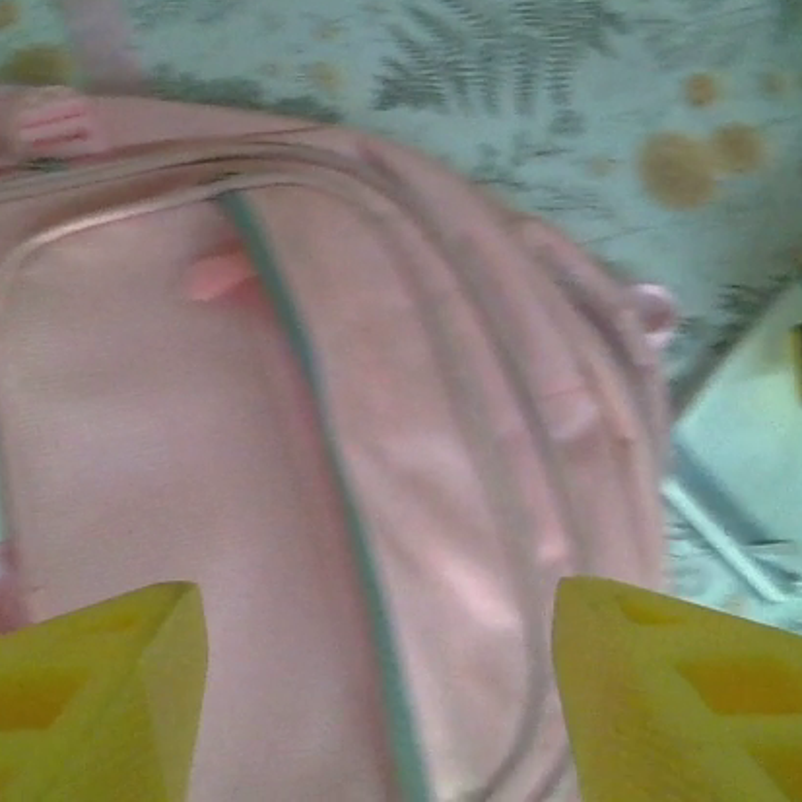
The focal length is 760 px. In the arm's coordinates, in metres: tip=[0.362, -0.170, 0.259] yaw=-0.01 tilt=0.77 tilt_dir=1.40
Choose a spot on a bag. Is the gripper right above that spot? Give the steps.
Bag: at (76, 350)
Going straight down, the gripper lands at: (304, 593)
Error right in the image ~ -0.078 m
Error up in the image ~ 0.078 m
Image right, in the arm's axes = (cos(yaw), sin(yaw)) = (cos(-0.01), sin(-0.01)) = (1.000, -0.010)
Image up, in the arm's axes = (-sin(yaw), cos(yaw)) = (0.010, 1.000)
Move = error right * image right + error up * image up = -0.078 * (1.000, -0.010) + 0.078 * (0.010, 1.000) = (-0.077, 0.079) m
Goal = tip + move = (0.362, -0.170) + (-0.077, 0.079) = (0.285, -0.091) m
Length of the move = sqrt((-0.077)**2 + 0.079**2) = 0.110 m
Lined up (within 0.02 m)? 0.110 >= 0.02, so no
